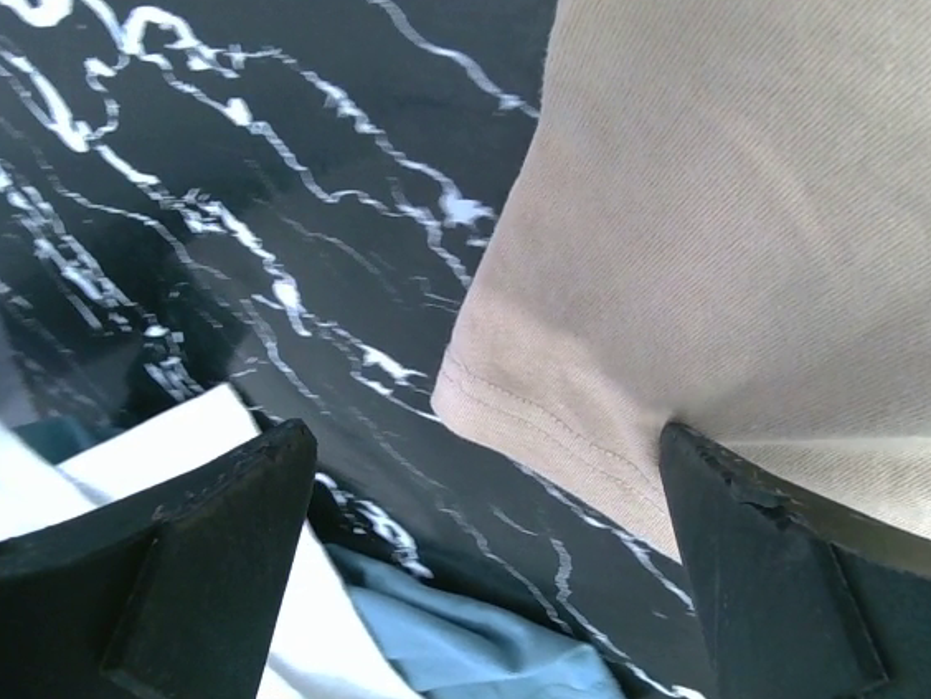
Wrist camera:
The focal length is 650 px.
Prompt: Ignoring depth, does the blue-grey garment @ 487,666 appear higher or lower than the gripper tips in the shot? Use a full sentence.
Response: In the shot, the blue-grey garment @ 487,666 appears lower than the gripper tips.

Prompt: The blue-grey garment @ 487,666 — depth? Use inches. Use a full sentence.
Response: The camera's distance to the blue-grey garment @ 487,666 comes out to 9.2 inches.

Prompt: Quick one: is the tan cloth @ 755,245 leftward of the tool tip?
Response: No

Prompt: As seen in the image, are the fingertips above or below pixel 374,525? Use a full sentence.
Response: In the image, the fingertips are above pixel 374,525.

